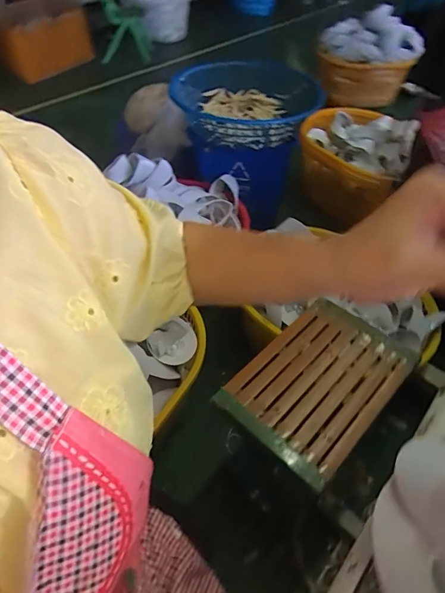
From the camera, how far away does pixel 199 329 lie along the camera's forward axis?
40.84 inches

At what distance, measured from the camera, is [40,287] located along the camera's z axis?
0.690ft

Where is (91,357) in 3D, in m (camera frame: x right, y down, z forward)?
(-0.079, 0.037, 0.238)

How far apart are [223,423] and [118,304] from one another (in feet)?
3.094

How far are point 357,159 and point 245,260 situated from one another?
1.406m

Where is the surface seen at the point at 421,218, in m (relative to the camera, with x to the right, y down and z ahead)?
(0.102, -0.040, 0.201)

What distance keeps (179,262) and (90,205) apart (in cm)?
9.8

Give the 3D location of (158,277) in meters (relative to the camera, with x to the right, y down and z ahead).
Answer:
(-0.051, -0.016, 0.314)

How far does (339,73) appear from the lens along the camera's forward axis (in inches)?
82.69

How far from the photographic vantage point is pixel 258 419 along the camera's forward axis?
2.241 feet

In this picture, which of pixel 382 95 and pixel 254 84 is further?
pixel 382 95

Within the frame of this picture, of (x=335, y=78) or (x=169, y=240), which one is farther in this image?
(x=335, y=78)

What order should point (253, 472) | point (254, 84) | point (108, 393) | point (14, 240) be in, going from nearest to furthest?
1. point (14, 240)
2. point (108, 393)
3. point (253, 472)
4. point (254, 84)

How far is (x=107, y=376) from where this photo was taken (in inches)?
9.72

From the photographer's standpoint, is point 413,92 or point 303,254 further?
point 413,92

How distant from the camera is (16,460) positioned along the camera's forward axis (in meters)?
0.191

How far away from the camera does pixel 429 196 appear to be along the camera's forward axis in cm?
19.7

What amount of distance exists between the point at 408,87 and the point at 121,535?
2648 millimetres

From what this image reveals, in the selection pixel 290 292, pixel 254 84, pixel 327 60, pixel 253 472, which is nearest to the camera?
pixel 290 292

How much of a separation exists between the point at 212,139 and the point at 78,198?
115.1cm

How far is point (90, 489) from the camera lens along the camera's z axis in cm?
21.9

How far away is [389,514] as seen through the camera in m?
0.338

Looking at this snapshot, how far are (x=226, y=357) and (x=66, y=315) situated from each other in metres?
1.039
